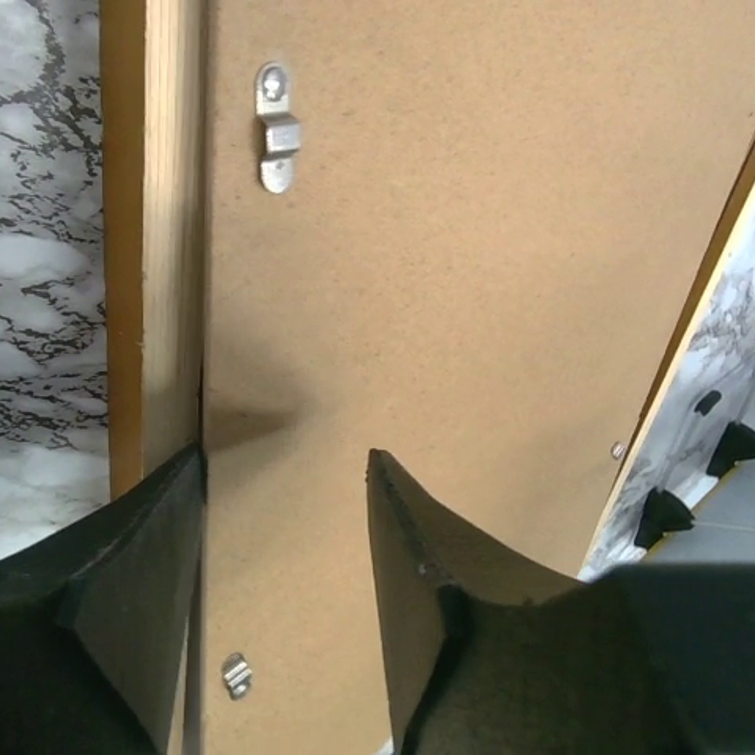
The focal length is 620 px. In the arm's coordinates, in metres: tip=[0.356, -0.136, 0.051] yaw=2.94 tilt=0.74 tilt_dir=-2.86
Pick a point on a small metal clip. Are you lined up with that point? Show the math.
Small metal clip: at (272, 90)
Spot straight below the gripper: (253, 437)
Gap right in the image ≈ 0.011 m
Gap up in the image ≈ 0.080 m
Image right, in the arm's axes = (cos(yaw), sin(yaw)) = (cos(2.94), sin(2.94)) = (-0.980, 0.200)
Image up, in the arm's axes = (-sin(yaw), cos(yaw)) = (-0.200, -0.980)
Move = gap right × image right + gap up × image up = 0.011 × (-0.980, 0.200) + 0.080 × (-0.200, -0.980) = (-0.027, -0.076) m
Goal = tip + move = (0.356, -0.136) + (-0.027, -0.076) = (0.329, -0.212) m
Length of the move = √((-0.027)² + (-0.076)²) = 0.081 m
Lined up (within 0.02 m)? 0.081 ≥ 0.02, so no
